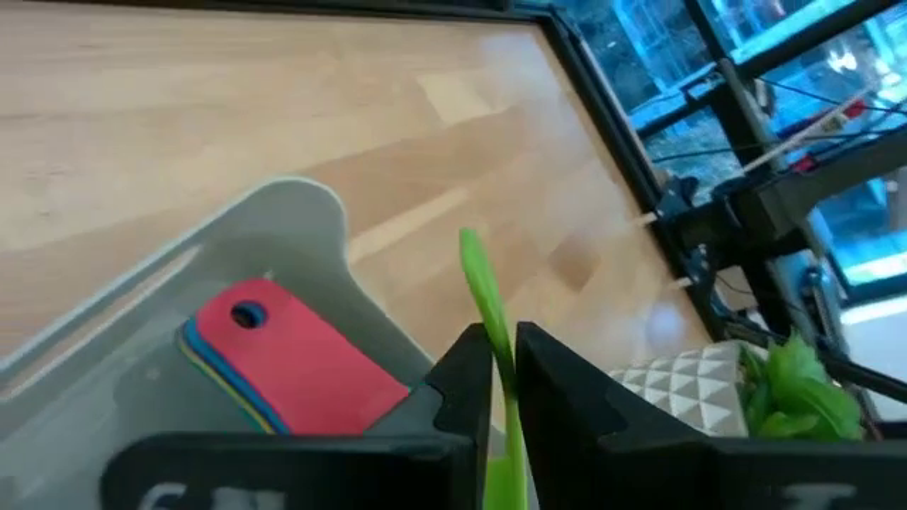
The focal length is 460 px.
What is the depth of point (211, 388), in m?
0.181
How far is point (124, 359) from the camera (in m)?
0.164
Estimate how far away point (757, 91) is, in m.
1.035
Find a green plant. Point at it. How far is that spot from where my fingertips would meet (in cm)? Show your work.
Where the fingertips would meet: at (499, 339), depth ~ 11.0 cm
Green plant: at (798, 405), depth ~ 26.1 cm
Forward = object depth - fingertip depth = 26.1 - 11.0 = 15.1 cm
Right of the fingertips ~ 18.6 cm
Down from the fingertips ~ 6.5 cm
Total distance = sqrt(forward**2 + right**2 + down**2) = sqrt(15.1**2 + 18.6**2 + 6.5**2) = 24.8 cm
